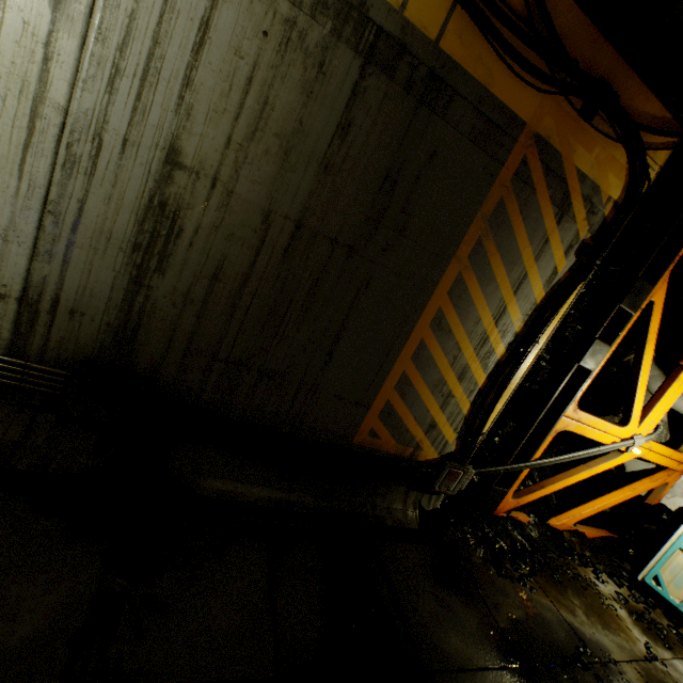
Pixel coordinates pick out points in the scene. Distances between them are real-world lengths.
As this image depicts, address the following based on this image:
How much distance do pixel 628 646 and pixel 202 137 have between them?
863 centimetres

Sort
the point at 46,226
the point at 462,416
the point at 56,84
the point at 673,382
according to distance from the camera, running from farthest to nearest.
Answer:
1. the point at 673,382
2. the point at 462,416
3. the point at 46,226
4. the point at 56,84

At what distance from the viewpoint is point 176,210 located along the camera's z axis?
3244 millimetres

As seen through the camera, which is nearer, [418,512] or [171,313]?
[171,313]

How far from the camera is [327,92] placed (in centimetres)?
320

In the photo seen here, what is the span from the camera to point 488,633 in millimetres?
4125

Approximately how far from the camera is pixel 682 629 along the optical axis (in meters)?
6.12

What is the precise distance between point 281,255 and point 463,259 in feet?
7.32

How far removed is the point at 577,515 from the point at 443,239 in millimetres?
6862

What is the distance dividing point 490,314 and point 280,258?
289 centimetres

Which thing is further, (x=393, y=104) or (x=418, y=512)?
(x=418, y=512)

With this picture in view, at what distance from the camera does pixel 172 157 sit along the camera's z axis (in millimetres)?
3084

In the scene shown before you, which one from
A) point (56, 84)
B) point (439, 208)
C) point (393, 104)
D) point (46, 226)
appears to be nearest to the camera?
point (56, 84)

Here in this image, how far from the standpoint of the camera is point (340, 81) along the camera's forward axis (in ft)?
10.5

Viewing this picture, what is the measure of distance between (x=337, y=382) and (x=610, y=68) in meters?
4.74

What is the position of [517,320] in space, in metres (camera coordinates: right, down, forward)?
(2.46, -0.29, 4.78)

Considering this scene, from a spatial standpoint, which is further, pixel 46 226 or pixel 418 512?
pixel 418 512

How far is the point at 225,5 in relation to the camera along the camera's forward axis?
110 inches

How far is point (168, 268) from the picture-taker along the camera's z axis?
11.2 feet

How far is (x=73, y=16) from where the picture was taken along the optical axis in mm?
2602

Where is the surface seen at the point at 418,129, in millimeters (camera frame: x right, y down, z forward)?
(800, -2190, 3531)

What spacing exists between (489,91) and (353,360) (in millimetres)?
3267

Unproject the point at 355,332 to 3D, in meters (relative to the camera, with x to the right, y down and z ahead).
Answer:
(0.18, -0.11, 4.20)
